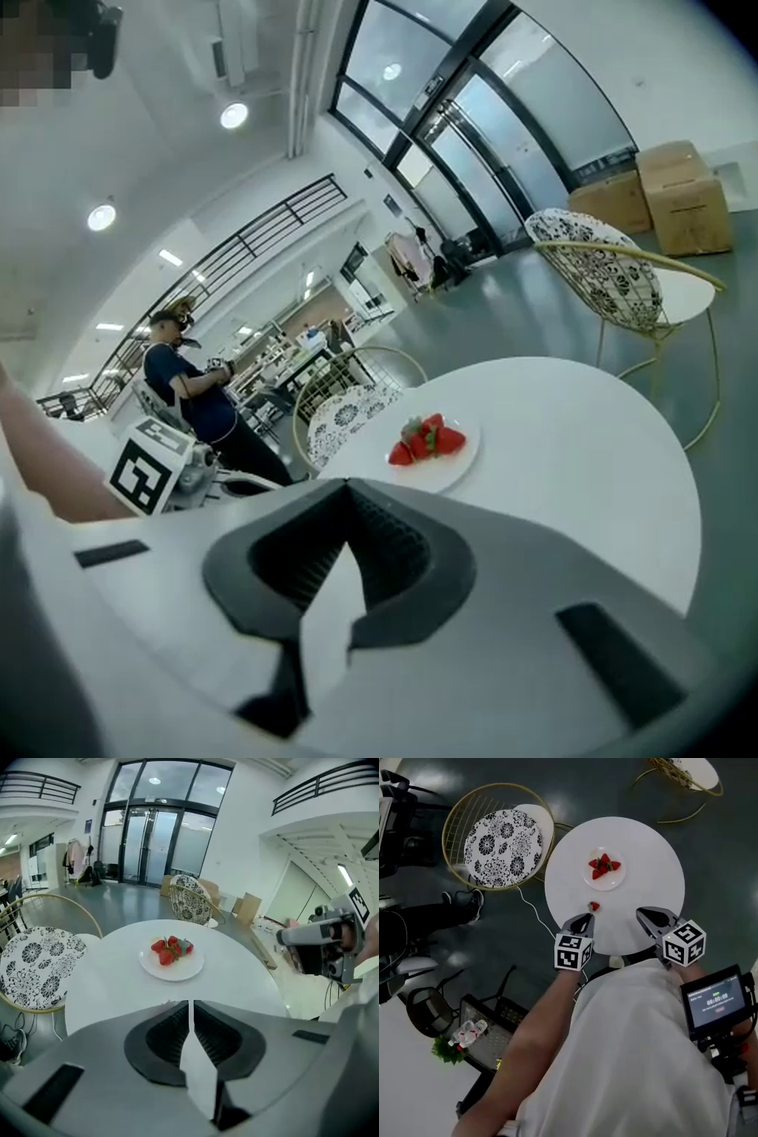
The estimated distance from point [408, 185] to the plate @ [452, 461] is 507 centimeters.
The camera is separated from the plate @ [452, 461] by 26 centimeters.
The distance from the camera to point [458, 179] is 285 centimeters.
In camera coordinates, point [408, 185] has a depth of 355 centimeters.
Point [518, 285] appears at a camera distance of 238 centimeters.
